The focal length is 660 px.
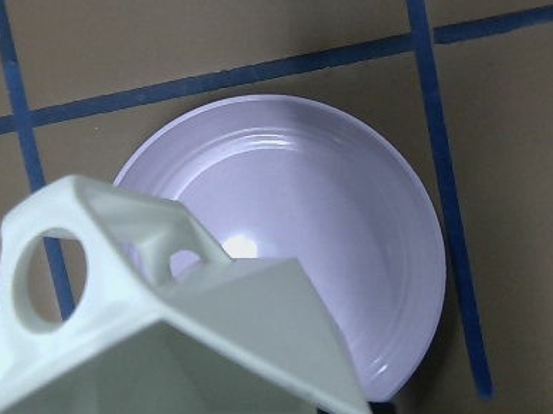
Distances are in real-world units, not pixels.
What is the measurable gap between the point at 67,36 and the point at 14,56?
35 mm

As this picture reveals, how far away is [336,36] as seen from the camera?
1.239 feet

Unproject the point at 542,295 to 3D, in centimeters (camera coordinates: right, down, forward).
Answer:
(15.9, 5.3, 38.4)

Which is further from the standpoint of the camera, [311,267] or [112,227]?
[311,267]

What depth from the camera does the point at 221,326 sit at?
0.142 meters

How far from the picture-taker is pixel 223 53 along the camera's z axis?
0.387m

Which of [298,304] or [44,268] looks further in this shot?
[44,268]

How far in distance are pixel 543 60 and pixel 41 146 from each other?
0.301 m

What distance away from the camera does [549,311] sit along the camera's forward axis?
0.385 m

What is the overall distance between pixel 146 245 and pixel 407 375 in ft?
0.729

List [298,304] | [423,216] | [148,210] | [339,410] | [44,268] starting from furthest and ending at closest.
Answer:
[44,268]
[423,216]
[148,210]
[298,304]
[339,410]

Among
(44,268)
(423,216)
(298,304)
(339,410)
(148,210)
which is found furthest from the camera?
(44,268)

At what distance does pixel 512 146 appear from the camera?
1.228 feet

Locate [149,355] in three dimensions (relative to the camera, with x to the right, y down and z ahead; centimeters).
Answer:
(-3.6, 4.2, 19.0)

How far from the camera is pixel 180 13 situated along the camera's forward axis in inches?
15.21

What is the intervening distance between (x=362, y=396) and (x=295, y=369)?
20 mm

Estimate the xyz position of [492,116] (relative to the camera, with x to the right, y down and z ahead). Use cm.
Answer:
(12.6, -5.2, 37.4)

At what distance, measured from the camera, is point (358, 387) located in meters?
0.153

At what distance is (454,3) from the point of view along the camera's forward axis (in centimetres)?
36.8

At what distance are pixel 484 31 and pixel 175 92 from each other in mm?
184

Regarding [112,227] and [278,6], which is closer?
[112,227]

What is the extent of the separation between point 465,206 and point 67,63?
252 mm

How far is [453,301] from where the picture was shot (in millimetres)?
390
